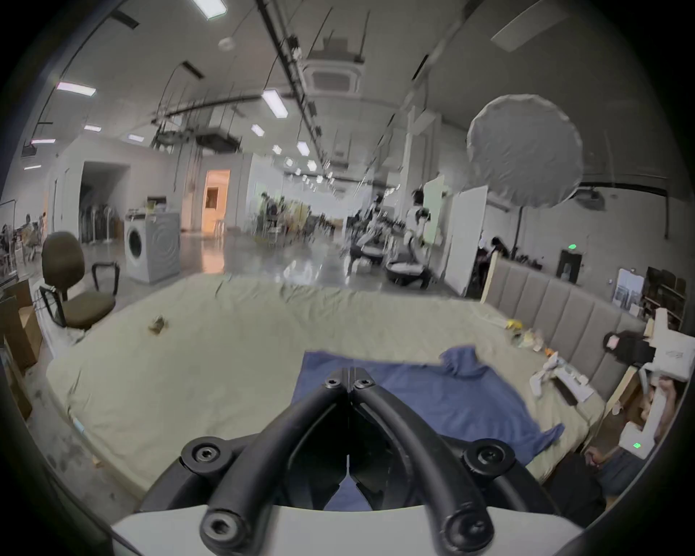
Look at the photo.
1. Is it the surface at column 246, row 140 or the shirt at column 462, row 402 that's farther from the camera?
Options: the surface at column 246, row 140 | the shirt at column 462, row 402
the surface at column 246, row 140
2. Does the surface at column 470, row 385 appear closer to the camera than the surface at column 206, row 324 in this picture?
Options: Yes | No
Yes
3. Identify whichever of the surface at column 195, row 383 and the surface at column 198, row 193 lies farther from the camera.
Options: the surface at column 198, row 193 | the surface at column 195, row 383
the surface at column 198, row 193
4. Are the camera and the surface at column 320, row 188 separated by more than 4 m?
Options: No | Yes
Yes
